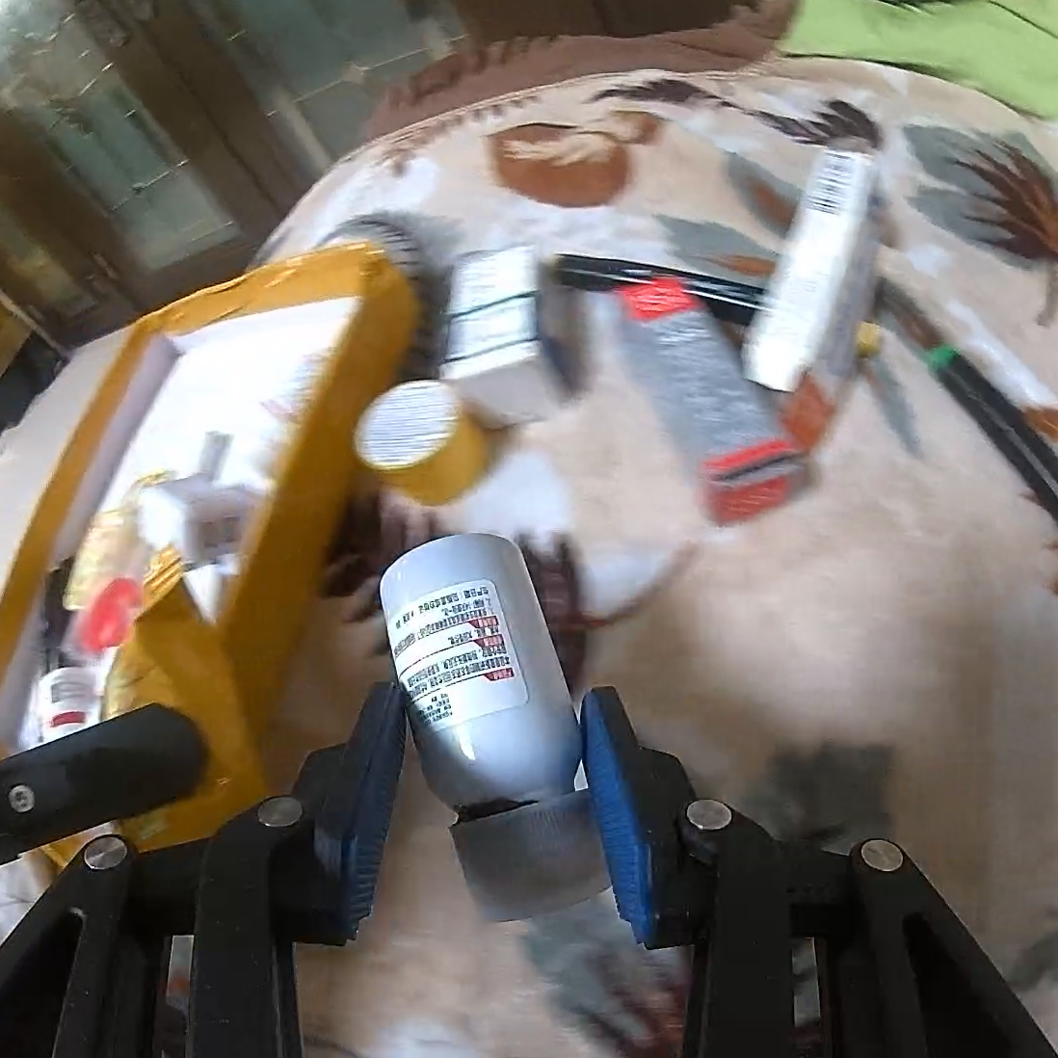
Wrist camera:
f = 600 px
the white pill bottle near (x=489, y=704) breadth = 0.031 m
the white pill bottle near (x=489, y=704) depth estimate = 0.108 m
measured distance the leaf-patterned blanket near (x=895, y=652) to the white pill bottle near (x=489, y=704) = 0.127 m
